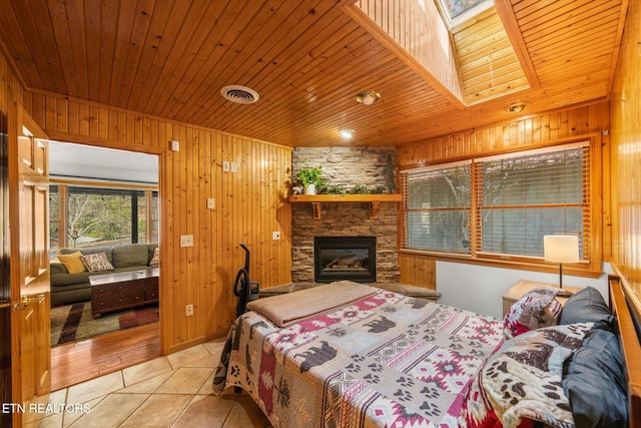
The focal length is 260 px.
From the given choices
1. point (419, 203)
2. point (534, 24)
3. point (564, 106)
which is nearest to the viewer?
point (534, 24)

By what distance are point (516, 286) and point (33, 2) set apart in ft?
13.9

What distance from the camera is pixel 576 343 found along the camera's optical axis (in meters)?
1.05

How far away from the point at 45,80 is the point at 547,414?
135 inches

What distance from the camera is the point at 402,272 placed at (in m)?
3.97

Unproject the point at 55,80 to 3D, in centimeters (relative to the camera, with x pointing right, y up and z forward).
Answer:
(-206, 104, 202)

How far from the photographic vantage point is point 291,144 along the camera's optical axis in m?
3.93

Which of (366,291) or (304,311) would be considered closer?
(304,311)

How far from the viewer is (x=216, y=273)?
324cm

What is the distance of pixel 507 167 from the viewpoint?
314cm

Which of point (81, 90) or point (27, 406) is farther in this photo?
point (81, 90)

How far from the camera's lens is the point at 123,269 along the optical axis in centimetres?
494

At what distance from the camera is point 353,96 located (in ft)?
7.64

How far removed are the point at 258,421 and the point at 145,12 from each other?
2648mm

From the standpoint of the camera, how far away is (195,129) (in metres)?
3.05

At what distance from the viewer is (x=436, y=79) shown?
208 cm

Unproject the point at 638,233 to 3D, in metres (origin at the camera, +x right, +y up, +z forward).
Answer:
(1.51, -0.09, 1.23)

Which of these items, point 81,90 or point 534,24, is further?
point 81,90

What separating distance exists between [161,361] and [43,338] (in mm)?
981

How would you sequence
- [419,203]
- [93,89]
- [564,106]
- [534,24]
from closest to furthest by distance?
[534,24] → [93,89] → [564,106] → [419,203]

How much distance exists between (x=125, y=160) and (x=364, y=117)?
474cm

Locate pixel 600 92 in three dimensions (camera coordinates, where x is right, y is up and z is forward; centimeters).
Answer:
(254, 110, 235)

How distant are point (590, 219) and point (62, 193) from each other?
8.37m
